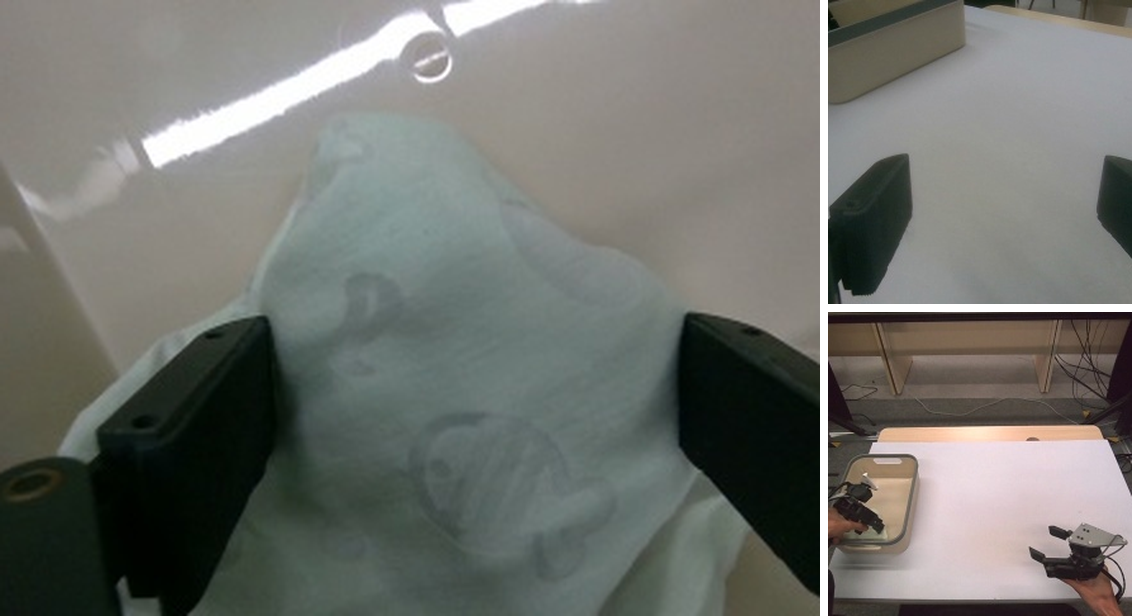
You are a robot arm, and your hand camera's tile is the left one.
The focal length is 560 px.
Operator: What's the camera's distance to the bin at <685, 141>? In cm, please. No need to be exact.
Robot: Around 11 centimeters.
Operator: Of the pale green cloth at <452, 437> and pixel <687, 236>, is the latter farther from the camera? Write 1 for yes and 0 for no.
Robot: 1
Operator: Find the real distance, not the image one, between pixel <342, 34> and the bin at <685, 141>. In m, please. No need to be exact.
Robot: Around 0.07 meters.
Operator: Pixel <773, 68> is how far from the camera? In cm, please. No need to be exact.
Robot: Around 11 centimeters.
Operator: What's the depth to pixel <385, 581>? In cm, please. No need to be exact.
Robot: Around 9 centimeters.
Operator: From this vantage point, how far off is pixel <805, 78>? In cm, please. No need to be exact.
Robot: Around 11 centimeters.
